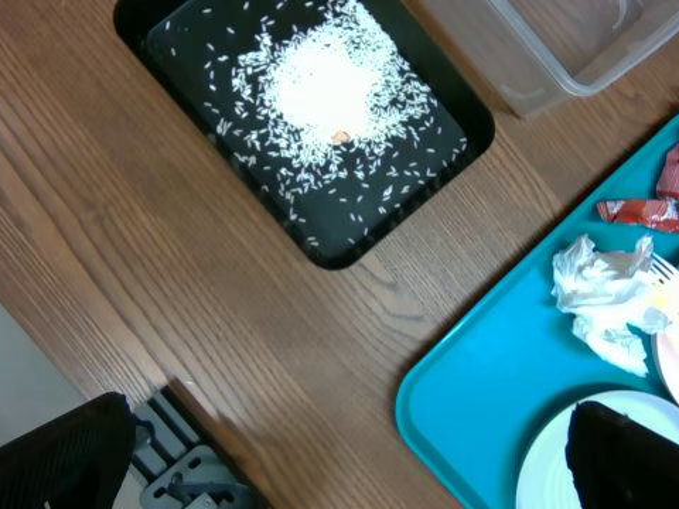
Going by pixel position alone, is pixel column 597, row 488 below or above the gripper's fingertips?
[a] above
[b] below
[b]

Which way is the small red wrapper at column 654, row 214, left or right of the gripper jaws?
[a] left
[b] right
[b]

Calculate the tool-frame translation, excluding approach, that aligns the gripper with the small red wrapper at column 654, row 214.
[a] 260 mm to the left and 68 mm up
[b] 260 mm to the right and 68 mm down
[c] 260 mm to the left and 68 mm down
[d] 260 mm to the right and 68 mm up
[b]

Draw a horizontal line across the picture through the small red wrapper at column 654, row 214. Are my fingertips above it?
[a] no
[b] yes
[a]

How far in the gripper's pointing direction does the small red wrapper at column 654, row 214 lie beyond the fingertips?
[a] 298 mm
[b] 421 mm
[a]

